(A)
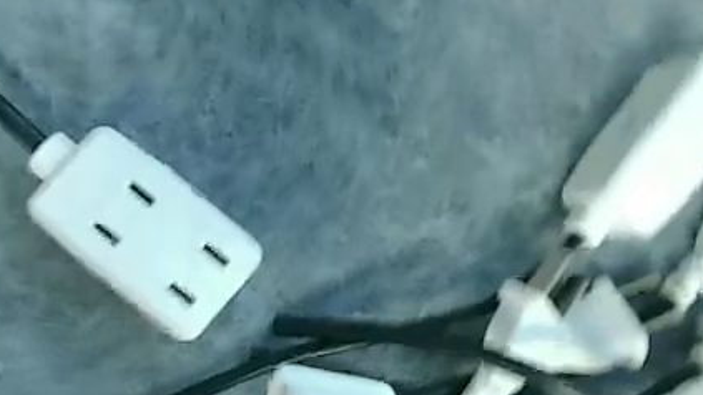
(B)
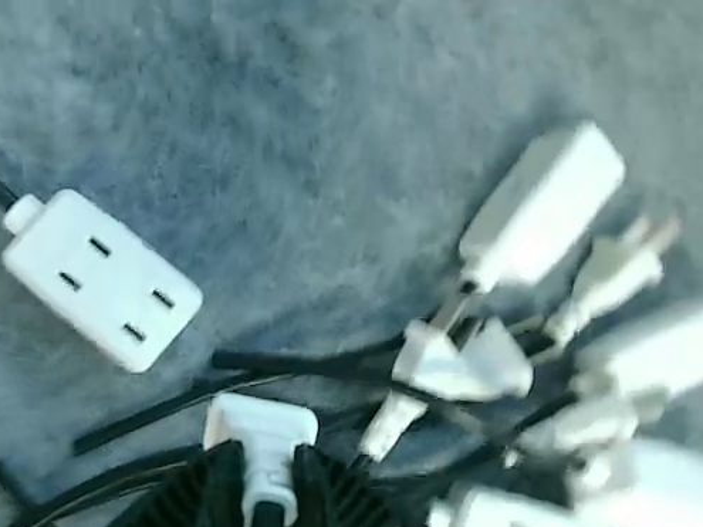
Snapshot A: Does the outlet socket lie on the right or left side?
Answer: left
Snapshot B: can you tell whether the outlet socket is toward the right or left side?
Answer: left
